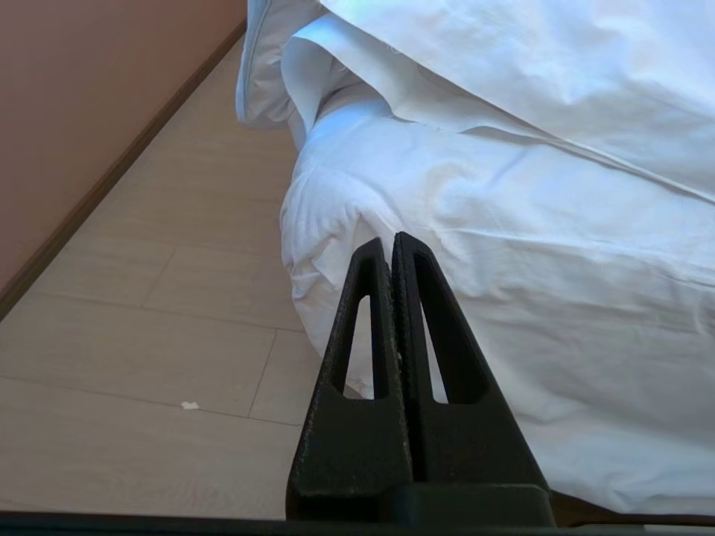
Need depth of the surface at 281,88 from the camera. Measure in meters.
about 0.474 meters

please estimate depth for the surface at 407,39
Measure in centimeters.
about 35.9 centimeters

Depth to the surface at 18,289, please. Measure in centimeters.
about 98.1 centimeters

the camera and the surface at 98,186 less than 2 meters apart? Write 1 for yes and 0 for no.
1

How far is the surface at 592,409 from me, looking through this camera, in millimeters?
about 444 millimeters

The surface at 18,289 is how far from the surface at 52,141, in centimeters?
about 32.6 centimeters

